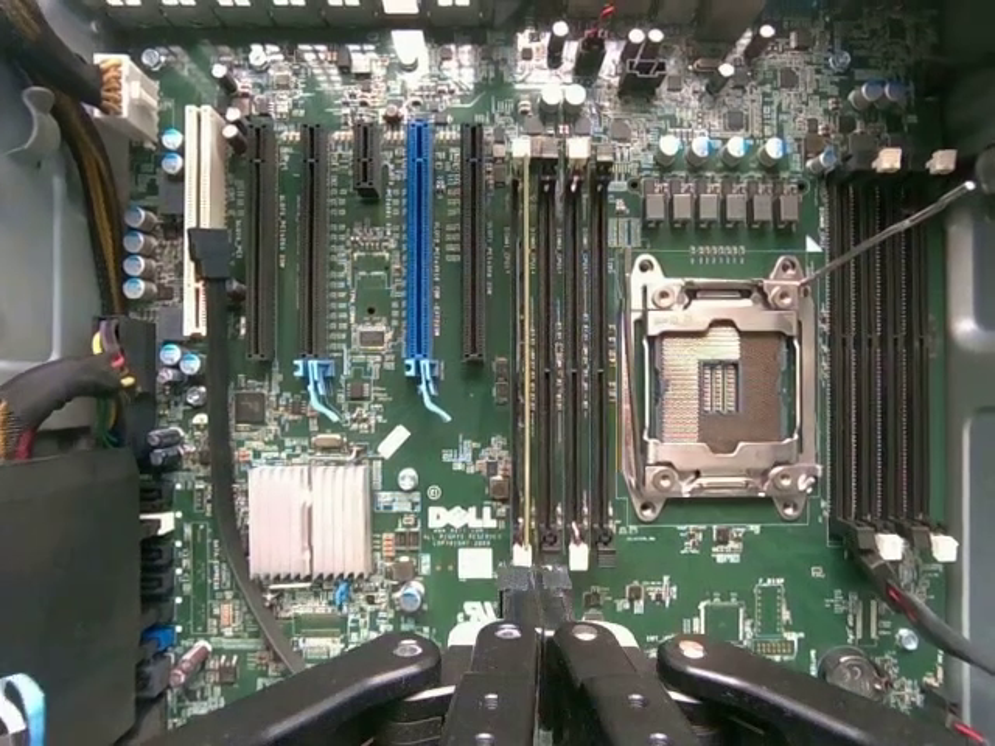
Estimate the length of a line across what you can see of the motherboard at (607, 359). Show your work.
Real size: about 30.2 cm
Edges: (160, 369), (941, 352)
Size in the image = sqrt((941 - 160)^2 + (369 - 352)^2) = 781 px
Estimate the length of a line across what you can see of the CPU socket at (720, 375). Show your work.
Real size: about 8.3 cm
Edges: (720, 280), (720, 496)
Size in the image = 496 - 280 = 216 px
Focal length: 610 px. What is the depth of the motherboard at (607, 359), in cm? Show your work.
Depth = focal length * real size / size in the image = 610 * 30.2 / 781 = 23.6 cm
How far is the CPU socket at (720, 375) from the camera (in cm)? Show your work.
Depth = focal length * real size / size in the image = 610 * 8.3 / 216 = 23.4 cm
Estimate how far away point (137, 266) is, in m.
0.230
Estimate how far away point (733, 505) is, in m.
0.238
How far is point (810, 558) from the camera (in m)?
0.238
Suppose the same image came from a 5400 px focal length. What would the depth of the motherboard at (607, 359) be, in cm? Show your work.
Depth = focal length * real size / size in the image = 5400 * 30.2 / 781 = 208.8 cm
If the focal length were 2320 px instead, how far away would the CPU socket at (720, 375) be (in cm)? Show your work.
Depth = focal length * real size / size in the image = 2320 * 8.3 / 216 = 89.1 cm
